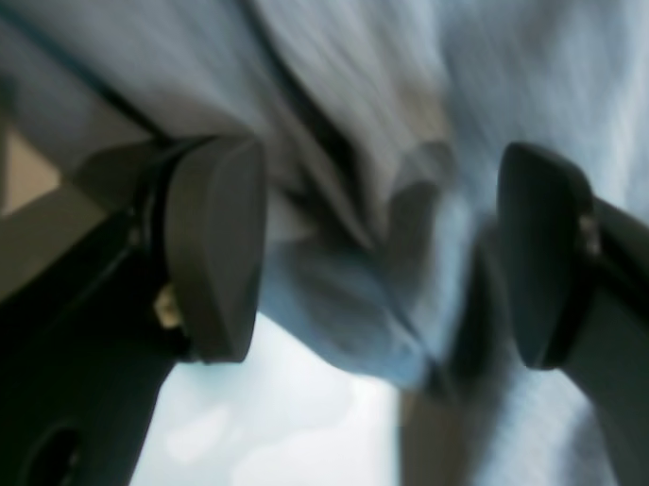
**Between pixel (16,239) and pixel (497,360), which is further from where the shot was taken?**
pixel (497,360)

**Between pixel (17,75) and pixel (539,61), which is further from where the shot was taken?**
pixel (539,61)

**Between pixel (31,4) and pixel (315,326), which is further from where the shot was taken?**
pixel (315,326)

